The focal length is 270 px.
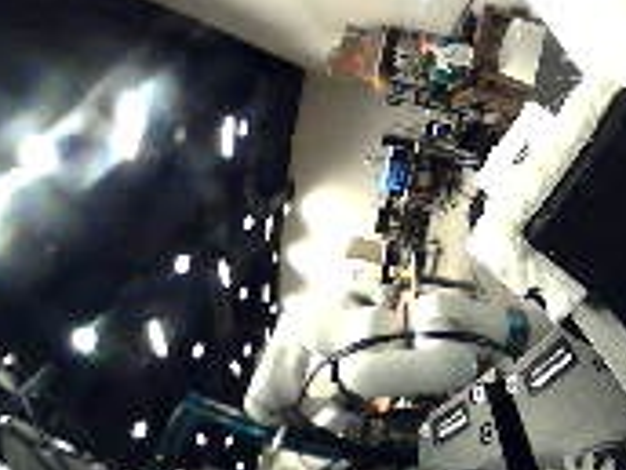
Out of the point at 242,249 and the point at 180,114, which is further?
the point at 242,249

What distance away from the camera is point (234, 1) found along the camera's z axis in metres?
2.067

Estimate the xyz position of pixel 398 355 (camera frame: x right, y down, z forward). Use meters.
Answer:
(0.109, 0.173, 0.369)

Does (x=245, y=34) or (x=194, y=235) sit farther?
(x=194, y=235)

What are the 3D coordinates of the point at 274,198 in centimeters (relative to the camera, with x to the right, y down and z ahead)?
(-86.1, -78.0, 630.9)

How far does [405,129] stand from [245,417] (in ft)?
18.432

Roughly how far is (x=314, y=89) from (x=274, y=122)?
1277 millimetres

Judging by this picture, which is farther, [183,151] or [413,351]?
[183,151]

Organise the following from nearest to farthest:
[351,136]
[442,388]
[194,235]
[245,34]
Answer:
1. [442,388]
2. [245,34]
3. [194,235]
4. [351,136]

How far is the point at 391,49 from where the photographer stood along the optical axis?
196.1 cm

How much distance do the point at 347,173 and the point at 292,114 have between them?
6.003 ft

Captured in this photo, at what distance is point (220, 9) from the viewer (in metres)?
2.346

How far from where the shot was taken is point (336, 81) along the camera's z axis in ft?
18.275

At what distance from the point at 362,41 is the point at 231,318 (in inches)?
216.29

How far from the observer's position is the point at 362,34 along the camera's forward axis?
2007 mm

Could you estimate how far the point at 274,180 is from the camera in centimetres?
617.9

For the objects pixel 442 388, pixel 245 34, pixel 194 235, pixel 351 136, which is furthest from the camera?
pixel 351 136

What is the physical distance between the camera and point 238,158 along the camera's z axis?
4.886 m

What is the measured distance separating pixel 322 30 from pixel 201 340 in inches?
203.85

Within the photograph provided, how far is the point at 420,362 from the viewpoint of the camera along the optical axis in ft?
1.161

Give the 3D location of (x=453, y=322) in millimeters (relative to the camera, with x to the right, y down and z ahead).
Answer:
(205, 143, 387)

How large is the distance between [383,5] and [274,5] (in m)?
1.100

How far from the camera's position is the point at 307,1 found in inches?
69.15
